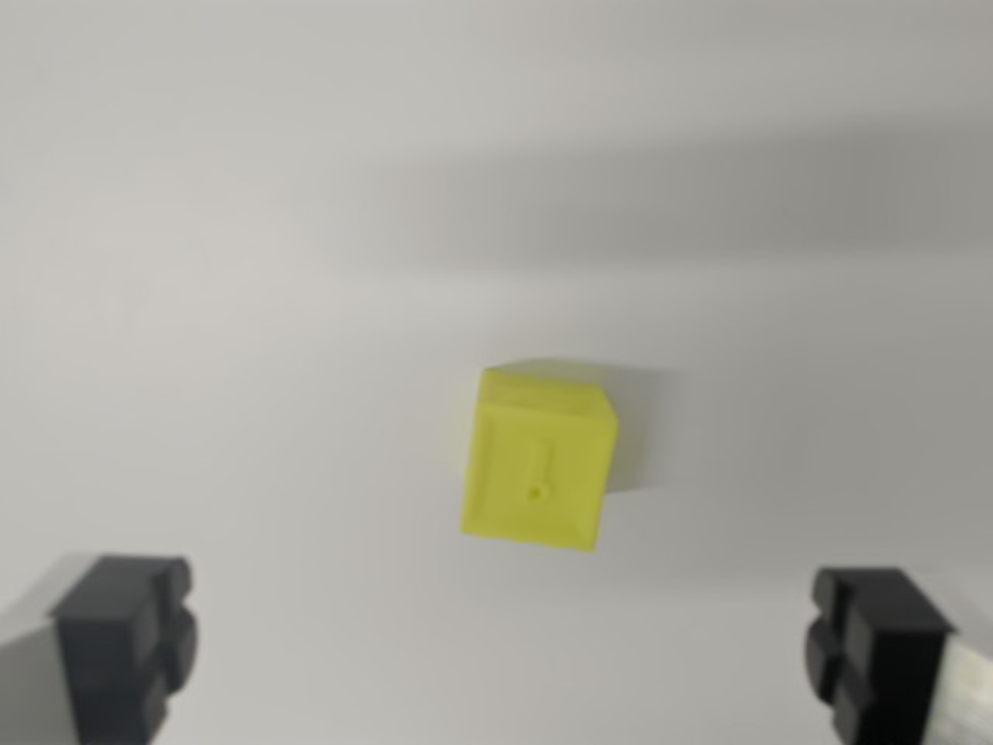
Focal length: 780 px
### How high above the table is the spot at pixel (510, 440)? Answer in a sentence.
It's 50 mm up.

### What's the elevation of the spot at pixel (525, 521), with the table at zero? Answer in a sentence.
It's 49 mm up.

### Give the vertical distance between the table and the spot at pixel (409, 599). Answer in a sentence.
It's 0 mm up.

